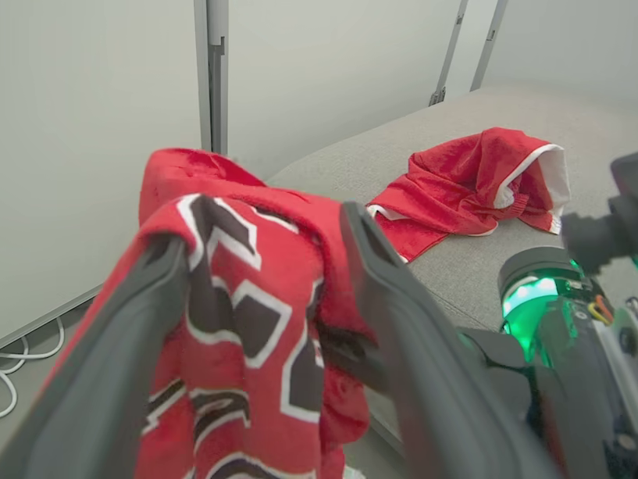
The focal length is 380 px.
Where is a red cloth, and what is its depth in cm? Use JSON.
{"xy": [490, 176], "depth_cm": 43.5}
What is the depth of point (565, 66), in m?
1.178
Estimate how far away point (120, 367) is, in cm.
6.5
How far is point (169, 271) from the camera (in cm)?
8.5
